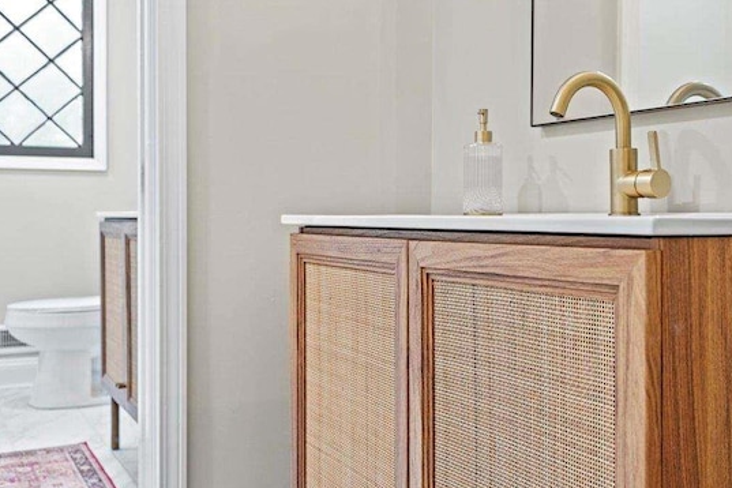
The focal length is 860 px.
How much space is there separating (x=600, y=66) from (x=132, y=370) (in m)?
1.72

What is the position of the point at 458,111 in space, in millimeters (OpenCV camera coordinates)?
(244, -349, 2266)

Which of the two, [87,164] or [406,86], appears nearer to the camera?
[406,86]

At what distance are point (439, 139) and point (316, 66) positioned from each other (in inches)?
15.5

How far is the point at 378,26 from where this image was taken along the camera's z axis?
2303mm

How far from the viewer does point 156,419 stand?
2.03 metres

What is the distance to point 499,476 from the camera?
122 cm

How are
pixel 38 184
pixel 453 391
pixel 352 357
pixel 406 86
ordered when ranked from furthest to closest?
pixel 38 184 → pixel 406 86 → pixel 352 357 → pixel 453 391

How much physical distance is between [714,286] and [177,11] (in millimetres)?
1458

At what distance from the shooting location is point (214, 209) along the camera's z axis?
6.85ft

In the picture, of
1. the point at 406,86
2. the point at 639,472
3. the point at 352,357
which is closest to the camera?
the point at 639,472

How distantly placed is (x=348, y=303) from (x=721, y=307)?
77 centimetres

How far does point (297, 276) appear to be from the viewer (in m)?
1.83

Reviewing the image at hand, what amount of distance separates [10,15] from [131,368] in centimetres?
234

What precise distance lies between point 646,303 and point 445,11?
1522 millimetres

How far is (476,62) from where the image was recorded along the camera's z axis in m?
2.20

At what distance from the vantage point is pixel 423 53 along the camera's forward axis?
92.6 inches

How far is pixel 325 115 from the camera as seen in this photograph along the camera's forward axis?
7.32 ft

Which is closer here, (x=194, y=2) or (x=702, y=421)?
(x=702, y=421)

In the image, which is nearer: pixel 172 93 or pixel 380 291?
pixel 380 291

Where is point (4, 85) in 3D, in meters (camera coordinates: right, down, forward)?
(-1.77, -0.78, 4.22)

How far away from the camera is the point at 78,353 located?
3.91 m

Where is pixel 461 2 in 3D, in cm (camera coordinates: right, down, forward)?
(25, -63, 224)
